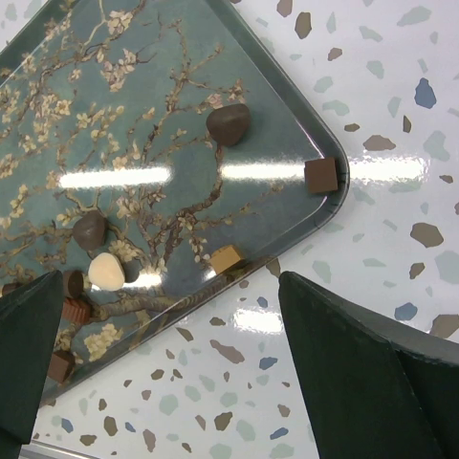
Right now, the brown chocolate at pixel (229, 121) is 170 millimetres from the gripper tips.
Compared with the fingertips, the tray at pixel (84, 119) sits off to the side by 82 millimetres to the left.
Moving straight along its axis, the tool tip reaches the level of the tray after 224 millimetres.
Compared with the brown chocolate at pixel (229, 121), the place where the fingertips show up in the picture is lower.
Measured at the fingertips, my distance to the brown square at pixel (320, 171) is 170 millimetres.
